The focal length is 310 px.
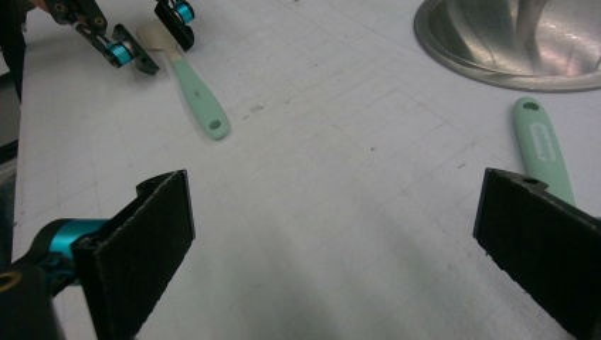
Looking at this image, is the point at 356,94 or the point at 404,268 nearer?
the point at 404,268

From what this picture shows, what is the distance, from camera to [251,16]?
288mm

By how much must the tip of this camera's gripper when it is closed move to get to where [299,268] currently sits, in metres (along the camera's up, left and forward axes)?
(-0.037, 0.009, 0.023)

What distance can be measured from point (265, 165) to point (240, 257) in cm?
5.4

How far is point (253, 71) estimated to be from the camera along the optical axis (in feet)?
0.764

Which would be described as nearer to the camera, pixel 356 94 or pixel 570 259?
pixel 570 259

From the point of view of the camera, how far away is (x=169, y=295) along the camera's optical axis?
0.138 metres

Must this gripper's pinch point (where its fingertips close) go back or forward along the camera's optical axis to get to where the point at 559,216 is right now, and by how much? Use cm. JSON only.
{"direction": "back", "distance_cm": 4.7}

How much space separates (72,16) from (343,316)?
0.264 m

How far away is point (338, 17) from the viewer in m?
0.259

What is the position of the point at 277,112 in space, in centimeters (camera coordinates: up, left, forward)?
(3.7, 1.5, 20.0)

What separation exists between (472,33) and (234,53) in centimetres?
17.7

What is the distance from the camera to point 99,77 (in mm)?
272

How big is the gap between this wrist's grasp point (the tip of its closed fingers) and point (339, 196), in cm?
4.3

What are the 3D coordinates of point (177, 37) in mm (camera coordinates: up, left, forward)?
(108, 101, 252)

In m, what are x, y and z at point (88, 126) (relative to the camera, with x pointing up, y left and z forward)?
(0.032, 0.159, 0.229)

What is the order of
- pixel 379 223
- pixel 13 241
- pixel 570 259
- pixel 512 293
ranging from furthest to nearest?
pixel 13 241
pixel 379 223
pixel 512 293
pixel 570 259

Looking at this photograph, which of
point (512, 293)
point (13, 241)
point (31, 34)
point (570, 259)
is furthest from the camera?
point (31, 34)

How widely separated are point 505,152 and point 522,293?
6.9 cm

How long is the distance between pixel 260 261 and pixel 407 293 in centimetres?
6.4

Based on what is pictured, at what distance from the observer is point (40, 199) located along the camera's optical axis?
0.631 ft

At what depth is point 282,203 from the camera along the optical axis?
157mm

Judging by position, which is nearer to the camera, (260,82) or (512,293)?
(512,293)

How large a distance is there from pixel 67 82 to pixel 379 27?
27.8 cm

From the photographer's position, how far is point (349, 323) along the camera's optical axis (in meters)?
0.118

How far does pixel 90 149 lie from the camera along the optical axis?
0.213 meters

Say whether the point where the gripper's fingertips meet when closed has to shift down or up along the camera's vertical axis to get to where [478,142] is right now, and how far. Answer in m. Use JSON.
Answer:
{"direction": "up", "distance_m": 0.020}
